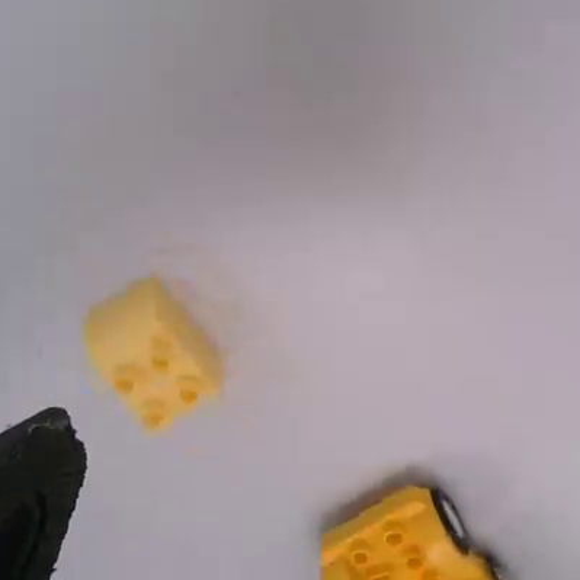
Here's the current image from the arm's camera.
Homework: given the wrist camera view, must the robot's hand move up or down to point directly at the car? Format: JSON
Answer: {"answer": "down"}
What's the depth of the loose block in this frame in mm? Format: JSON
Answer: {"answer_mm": 199}
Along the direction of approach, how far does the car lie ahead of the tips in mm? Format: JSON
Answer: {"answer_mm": 79}
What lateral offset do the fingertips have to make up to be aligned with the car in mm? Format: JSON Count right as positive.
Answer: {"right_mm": 21}
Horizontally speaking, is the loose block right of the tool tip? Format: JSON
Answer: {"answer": false}
